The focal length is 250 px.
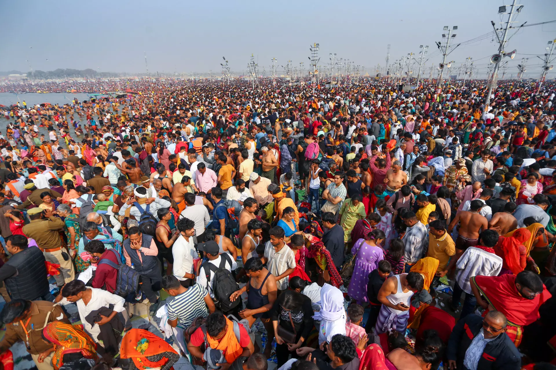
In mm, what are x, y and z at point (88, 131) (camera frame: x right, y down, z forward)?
(-14563, -4127, 19453)

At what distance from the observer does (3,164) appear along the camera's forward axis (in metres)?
11.9

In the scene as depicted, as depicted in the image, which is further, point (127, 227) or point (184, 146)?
point (184, 146)

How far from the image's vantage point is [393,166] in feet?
16.3

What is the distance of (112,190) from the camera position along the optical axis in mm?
4719

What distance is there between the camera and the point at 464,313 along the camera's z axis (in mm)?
3494

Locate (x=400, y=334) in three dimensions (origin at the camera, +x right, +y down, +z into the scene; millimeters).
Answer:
(1322, 1612, 2729)

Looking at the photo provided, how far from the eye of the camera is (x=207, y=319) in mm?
2223

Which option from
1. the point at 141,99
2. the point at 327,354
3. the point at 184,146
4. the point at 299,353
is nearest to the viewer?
the point at 327,354

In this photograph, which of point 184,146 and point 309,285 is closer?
point 309,285

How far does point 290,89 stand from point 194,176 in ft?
113

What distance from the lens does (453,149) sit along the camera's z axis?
7.27 meters

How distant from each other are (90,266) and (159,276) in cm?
91

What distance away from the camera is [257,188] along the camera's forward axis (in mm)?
5215

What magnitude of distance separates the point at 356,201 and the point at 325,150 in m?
4.08

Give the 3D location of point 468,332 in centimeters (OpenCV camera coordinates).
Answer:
(178, 138, 236)

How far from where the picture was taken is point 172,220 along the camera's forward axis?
16.4 ft

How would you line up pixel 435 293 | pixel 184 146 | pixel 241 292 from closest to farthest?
pixel 241 292 < pixel 435 293 < pixel 184 146

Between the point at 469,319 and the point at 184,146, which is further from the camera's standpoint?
the point at 184,146

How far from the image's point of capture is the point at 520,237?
137 inches

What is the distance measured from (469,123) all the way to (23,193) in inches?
548

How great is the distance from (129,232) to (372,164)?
5.03 metres

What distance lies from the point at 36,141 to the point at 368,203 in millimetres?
18636
